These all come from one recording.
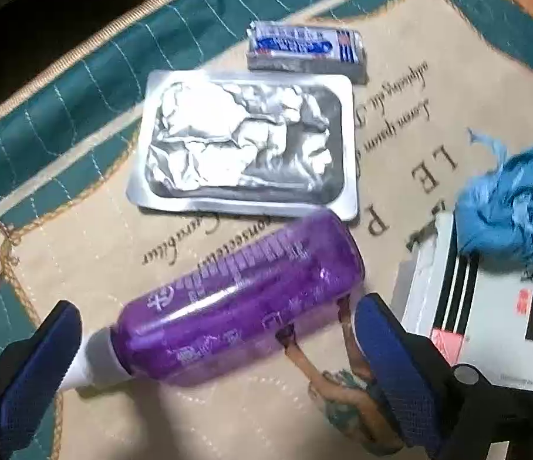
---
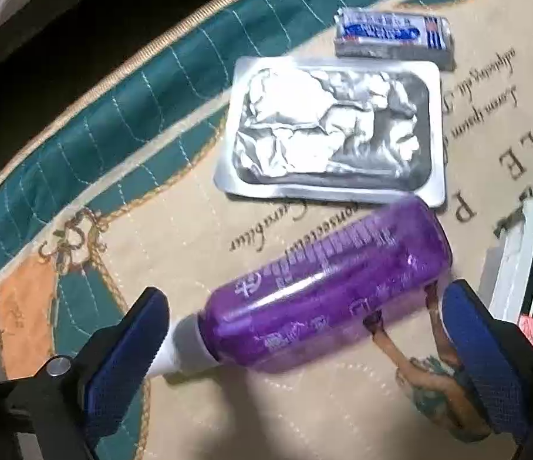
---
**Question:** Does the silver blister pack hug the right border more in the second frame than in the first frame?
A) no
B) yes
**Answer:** B) yes

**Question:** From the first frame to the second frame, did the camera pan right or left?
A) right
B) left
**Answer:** B) left

